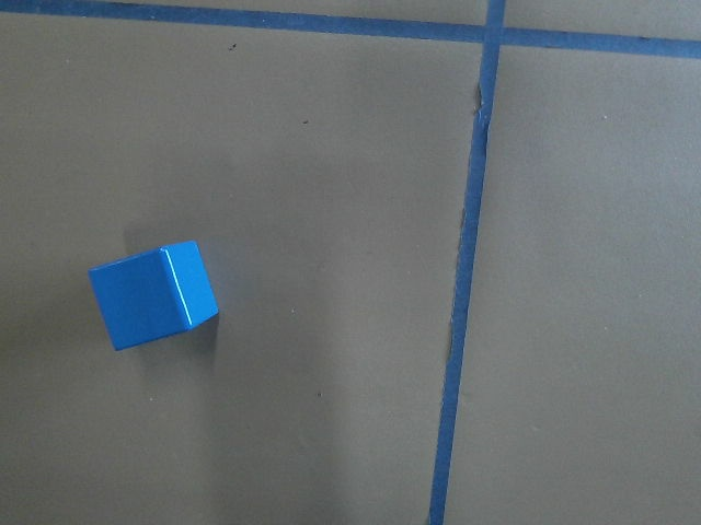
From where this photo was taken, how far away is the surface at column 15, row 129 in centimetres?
Around 33.1 cm.
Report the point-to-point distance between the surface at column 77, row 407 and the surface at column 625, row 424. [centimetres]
Around 36.3 cm.
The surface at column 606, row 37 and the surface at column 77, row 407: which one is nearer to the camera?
The surface at column 606, row 37.
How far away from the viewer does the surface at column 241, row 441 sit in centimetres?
Around 34.0 cm.
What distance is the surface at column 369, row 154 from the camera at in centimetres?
Around 31.6 cm.
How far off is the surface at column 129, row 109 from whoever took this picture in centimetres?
Around 32.4 cm.
